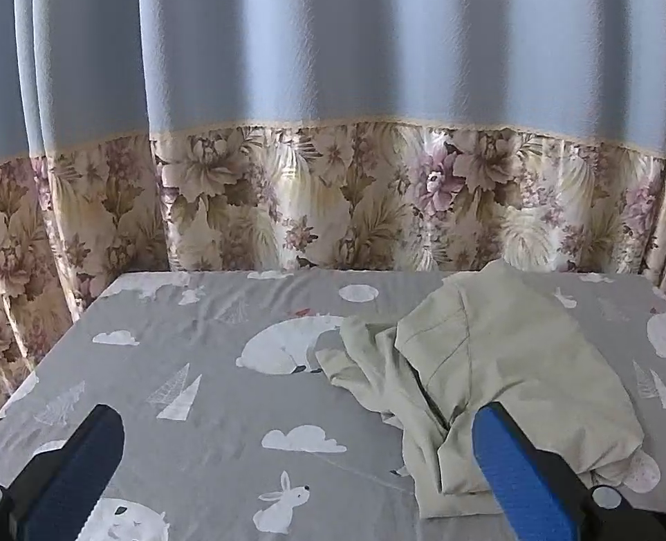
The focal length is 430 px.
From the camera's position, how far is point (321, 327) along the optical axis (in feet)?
1.862

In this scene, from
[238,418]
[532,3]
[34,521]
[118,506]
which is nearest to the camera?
[34,521]

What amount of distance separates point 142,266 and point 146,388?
1.394 ft

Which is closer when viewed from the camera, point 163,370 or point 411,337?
point 411,337

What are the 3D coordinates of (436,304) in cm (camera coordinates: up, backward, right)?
(-3.2, -40.8, 10.1)

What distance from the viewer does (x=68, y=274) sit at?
0.660 meters

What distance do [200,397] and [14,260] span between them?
23.43 inches

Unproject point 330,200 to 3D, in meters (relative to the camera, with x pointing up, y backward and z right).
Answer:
(0.115, -0.693, -0.004)

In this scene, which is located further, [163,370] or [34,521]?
[163,370]

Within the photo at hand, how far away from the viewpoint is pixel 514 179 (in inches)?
29.51

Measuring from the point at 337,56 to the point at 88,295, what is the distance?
1.962ft

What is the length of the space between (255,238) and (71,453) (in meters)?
0.742

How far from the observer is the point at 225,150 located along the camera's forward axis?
717 millimetres

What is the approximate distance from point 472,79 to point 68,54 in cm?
65.7

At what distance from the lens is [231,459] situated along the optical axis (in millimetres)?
364

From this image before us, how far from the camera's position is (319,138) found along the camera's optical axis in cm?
64.3

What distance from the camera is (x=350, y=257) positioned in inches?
30.68

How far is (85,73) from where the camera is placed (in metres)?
0.556

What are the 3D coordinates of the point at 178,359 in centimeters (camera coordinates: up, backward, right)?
(-11.0, -50.1, -19.1)

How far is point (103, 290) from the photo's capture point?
71.1 cm

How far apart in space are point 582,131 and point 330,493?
0.681m

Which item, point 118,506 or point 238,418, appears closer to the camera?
point 118,506

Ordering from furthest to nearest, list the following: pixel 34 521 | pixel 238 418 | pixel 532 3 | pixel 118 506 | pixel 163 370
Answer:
pixel 532 3, pixel 163 370, pixel 238 418, pixel 118 506, pixel 34 521
